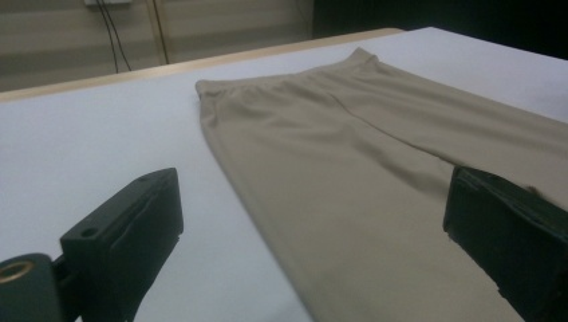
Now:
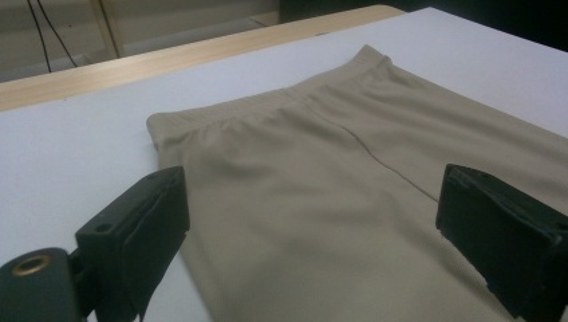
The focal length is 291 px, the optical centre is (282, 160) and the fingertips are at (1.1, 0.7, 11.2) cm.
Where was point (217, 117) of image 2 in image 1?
[241, 84]
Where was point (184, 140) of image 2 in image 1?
[218, 95]
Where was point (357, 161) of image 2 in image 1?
[335, 114]
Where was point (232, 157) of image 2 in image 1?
[248, 105]
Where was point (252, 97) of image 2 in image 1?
[267, 76]
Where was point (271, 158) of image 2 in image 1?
[274, 107]
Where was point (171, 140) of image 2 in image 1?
[209, 93]
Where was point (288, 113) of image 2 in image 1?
[289, 84]
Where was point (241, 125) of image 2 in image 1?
[256, 89]
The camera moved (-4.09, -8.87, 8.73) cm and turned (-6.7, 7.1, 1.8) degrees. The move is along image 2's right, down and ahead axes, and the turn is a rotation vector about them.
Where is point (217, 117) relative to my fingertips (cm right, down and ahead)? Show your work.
Same point in image 1: (241, 84)
Lens distortion: small
With the camera's turn undone = (241, 84) rotated by (6.7, -7.1, -1.8) degrees = (198, 46)
Disparity in y = 46 − 117 = -71 px
Pixels from centre = 46 − 160 = -114 px
Depth = (focal length × move down − pixels from centre × move ahead) / disparity = (291 × (-8.87) − (-114) × 8.73) / (-71) = (-2581.17 − (-995.22)) / (-71) = -1585.95 / (-71) = 22.3 cm
Right of the camera = (x − centre x) × depth / focal length = (217 − 282) × 22.3 / 291 = -5.0 cm
Down from the camera = (y − centre y) × depth / focal length = (117 − 160) × 22.3 / 291 = -3.3 cm
Offset = (right, down, depth) − fingertips = (-5.0, -3.3, 22.3) − (1.1, 0.7, 11.2) = (-6.1, -4.0, 11.1) cm
If I closed now, would that point be between the fingertips? no
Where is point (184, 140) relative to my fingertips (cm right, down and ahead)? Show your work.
Same point in image 1: (218, 95)
Lens distortion: small
With the camera's turn undone = (218, 95) rotated by (6.7, -7.1, -1.8) degrees = (173, 58)
Disparity in y = 58 − 140 = -82 px
Pixels from centre = 58 − 160 = -102 px
Depth = (focal length × move down − pixels from centre × move ahead) / disparity = (291 × (-8.87) − (-102) × 8.73) / (-82) = (-2581.17 − (-890.46)) / (-82) = -1690.71 / (-82) = 20.6 cm
Right of the camera = (x − centre x) × depth / focal length = (184 − 282) × 20.6 / 291 = -6.9 cm
Down from the camera = (y − centre y) × depth / focal length = (140 − 160) × 20.6 / 291 = -1.4 cm
Offset = (right, down, depth) − fingertips = (-6.9, -1.4, 20.6) − (1.1, 0.7, 11.2) = (-8.0, -2.1, 9.4) cm
If I closed now, would that point be between the fingertips? no
